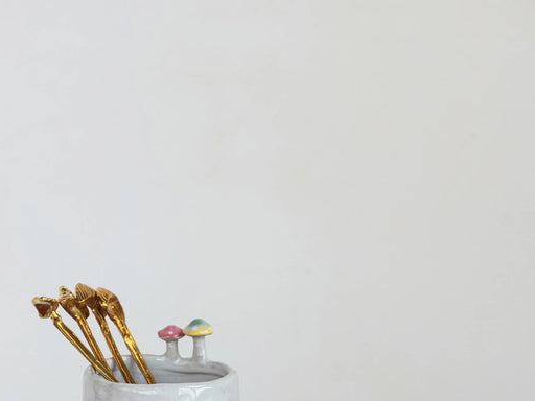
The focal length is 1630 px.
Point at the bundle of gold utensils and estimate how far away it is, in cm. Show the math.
Location: (100, 313)
Opposite edges: (60, 293), (154, 382)
Size in pixels = sqrt((154 - 60)**2 + (382 - 293)**2) = 129 px
True size ~ 7.3 cm
Distance from the camera = focal length * true size / size in pixels = 1630 * 7.3 / 129 = 92.2 cm
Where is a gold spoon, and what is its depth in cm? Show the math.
Location: (99, 316)
Opposite edges: (79, 283), (131, 382)
Size in pixels = sqrt((131 - 79)**2 + (382 - 283)**2) = 112 px
True size ~ 6.3 cm
Distance from the camera = focal length * true size / size in pixels = 1630 * 6.3 / 112 = 91.7 cm
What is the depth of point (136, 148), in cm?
120.6
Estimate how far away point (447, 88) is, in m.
1.19
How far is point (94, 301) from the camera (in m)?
0.93
